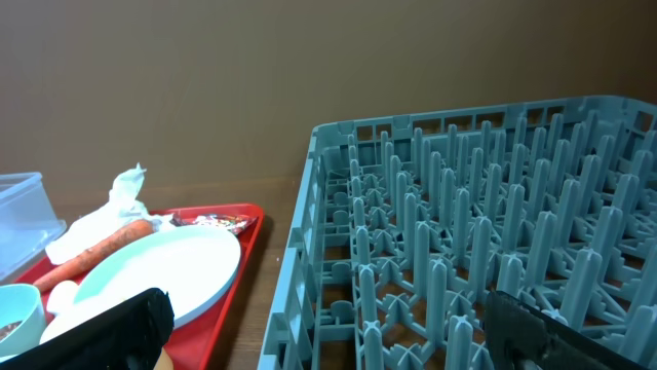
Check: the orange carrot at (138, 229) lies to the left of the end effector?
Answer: Yes
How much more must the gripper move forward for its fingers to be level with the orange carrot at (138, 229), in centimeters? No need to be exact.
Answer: 32 centimeters
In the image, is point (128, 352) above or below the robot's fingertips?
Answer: Below
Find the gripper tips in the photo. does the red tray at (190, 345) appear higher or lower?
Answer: Lower
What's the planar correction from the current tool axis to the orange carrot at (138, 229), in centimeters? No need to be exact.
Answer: Left by 26 centimeters and down by 18 centimeters
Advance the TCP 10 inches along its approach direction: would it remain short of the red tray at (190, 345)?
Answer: No
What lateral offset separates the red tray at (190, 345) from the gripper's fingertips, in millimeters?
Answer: Left by 129 millimeters
